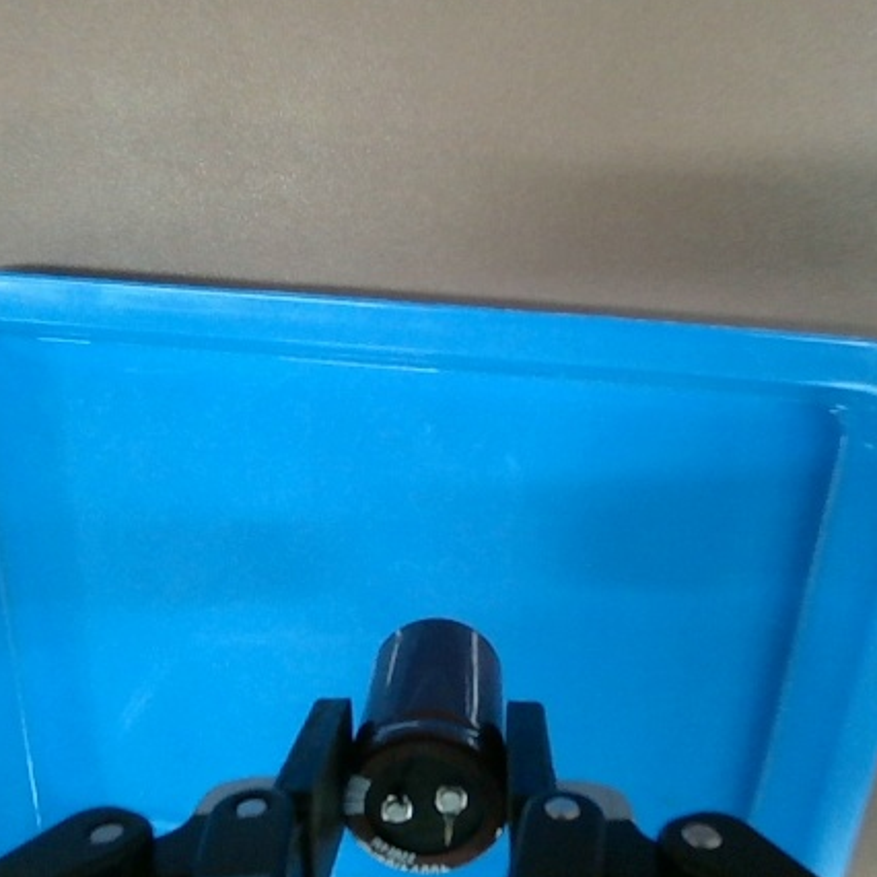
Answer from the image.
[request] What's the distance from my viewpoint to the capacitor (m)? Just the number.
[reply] 0.138
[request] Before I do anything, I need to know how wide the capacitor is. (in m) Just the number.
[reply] 0.027
